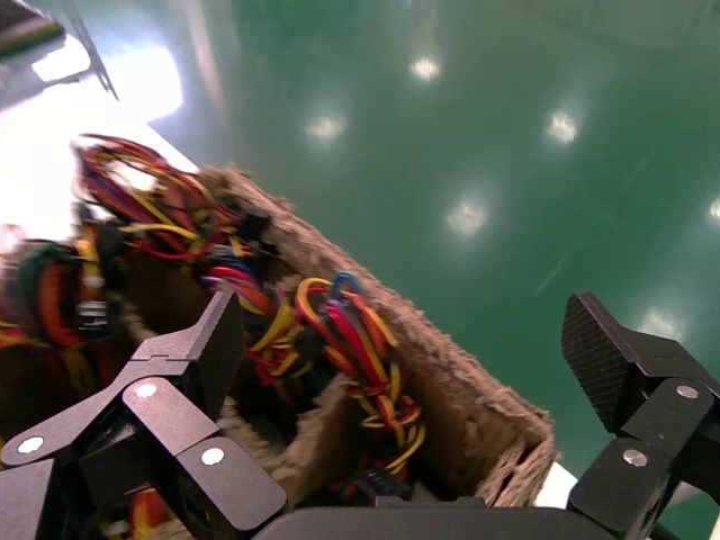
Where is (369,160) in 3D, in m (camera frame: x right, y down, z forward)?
(0.035, -0.400, 1.796)

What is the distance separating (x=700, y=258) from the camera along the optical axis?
58.31 inches

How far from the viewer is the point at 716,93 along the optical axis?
1984mm

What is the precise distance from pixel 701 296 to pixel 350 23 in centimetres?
194.5

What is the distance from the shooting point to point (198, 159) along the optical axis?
1841 millimetres

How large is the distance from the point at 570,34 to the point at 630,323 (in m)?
1.586

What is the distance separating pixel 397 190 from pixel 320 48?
100.1 cm

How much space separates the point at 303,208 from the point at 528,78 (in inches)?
46.14

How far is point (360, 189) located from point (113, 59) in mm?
1481

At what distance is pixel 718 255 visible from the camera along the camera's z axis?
4.866 ft

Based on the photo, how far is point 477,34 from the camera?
91.21 inches

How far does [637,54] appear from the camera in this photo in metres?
2.175

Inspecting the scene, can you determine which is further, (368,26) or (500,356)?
(368,26)

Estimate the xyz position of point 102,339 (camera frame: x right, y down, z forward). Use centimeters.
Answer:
(-13.5, 3.6, 25.9)

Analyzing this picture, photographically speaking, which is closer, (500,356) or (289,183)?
(500,356)

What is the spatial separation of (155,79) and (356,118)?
0.951m

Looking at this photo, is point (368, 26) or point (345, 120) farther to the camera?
point (368, 26)

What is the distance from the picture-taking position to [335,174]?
1.758 m

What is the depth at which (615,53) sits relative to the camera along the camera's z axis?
2179mm

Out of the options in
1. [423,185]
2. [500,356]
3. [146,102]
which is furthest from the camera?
[146,102]

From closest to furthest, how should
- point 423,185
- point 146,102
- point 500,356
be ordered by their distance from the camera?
point 500,356, point 423,185, point 146,102

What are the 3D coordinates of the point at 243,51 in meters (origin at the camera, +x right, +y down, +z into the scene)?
(-0.541, -1.018, 2.296)

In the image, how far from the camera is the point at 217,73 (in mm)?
2191
